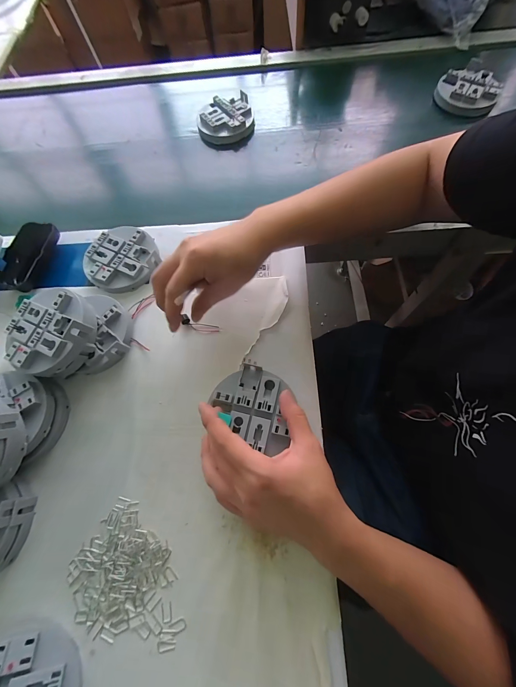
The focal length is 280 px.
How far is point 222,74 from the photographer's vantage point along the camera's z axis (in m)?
0.57

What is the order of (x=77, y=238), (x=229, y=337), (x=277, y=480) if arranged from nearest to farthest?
1. (x=277, y=480)
2. (x=229, y=337)
3. (x=77, y=238)

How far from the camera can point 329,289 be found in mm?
1229

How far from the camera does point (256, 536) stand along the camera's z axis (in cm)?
28.2

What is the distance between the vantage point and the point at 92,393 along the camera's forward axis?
34.2 cm

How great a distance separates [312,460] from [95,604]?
0.25 meters

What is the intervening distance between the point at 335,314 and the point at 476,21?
847 millimetres

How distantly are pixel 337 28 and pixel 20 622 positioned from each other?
1.03m

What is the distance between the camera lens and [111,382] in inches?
13.59

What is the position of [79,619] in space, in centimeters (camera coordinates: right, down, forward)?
(-17.1, 26.4, 26.5)

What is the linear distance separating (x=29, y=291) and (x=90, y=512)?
307mm

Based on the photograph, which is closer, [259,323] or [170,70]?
[259,323]

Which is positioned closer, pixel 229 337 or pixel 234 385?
pixel 234 385

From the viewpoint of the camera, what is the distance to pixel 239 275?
304 millimetres

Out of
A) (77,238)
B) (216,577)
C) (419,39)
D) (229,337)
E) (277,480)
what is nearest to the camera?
(277,480)

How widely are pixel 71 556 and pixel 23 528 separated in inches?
2.34

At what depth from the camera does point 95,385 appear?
34.6 cm

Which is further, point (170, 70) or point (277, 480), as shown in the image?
point (170, 70)

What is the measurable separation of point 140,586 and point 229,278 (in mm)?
322

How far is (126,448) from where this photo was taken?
317 millimetres

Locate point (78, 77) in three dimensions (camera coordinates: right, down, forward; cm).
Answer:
(-37.8, -56.2, 58.4)

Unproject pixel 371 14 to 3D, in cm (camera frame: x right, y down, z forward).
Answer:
(23.1, -67.2, 56.4)

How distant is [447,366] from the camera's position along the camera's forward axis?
290 mm
